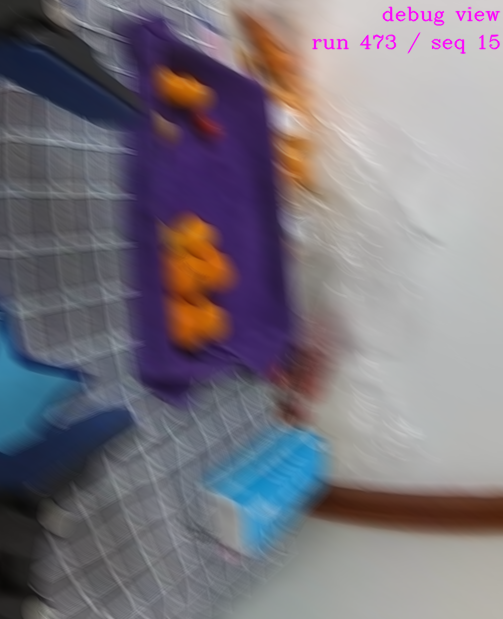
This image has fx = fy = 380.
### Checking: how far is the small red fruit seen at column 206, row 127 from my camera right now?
Maybe 36.9 cm.

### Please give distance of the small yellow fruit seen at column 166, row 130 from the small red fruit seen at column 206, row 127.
Approximately 7.2 cm.

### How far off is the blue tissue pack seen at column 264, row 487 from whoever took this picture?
Maybe 36.4 cm.

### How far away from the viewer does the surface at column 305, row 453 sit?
That's 42.0 cm.

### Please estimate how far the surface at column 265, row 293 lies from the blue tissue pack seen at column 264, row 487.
Around 23.1 cm.

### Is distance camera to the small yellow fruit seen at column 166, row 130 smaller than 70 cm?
Yes

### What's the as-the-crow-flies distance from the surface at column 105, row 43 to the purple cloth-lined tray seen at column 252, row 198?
~25.6 cm

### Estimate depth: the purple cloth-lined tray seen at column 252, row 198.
Looks like 45.8 cm.

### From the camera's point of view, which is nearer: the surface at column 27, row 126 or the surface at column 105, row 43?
The surface at column 27, row 126 sits closer.

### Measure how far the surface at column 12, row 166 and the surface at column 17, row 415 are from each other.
17.7 cm

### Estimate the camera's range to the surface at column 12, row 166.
21.8 cm, roughly.

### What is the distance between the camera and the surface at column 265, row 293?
It's 47.1 cm away.

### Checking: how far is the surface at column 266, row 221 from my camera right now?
Roughly 46.6 cm from the viewpoint.

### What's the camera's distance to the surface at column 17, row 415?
About 22.2 cm.

